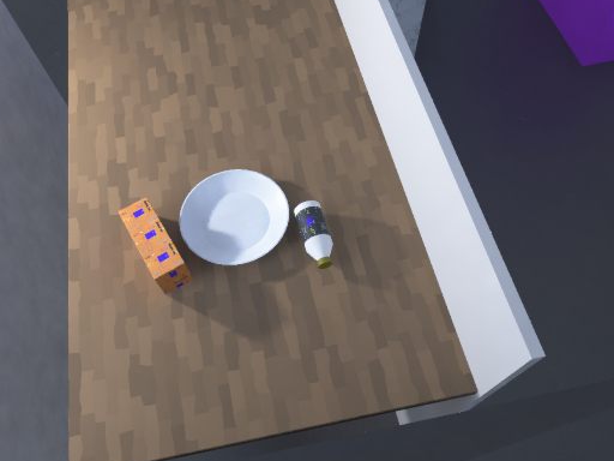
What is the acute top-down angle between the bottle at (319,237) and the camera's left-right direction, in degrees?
Approx. 75 degrees

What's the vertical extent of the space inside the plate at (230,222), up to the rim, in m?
Approx. 0.027m

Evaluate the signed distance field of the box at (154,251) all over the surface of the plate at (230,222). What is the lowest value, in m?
Approx. 0.024m

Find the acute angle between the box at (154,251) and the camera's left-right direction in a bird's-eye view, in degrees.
Approx. 57 degrees

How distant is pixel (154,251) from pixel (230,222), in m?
Approx. 0.197m

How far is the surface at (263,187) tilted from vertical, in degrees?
Approx. 58 degrees

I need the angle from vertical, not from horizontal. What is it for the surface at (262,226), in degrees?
Approx. 89 degrees

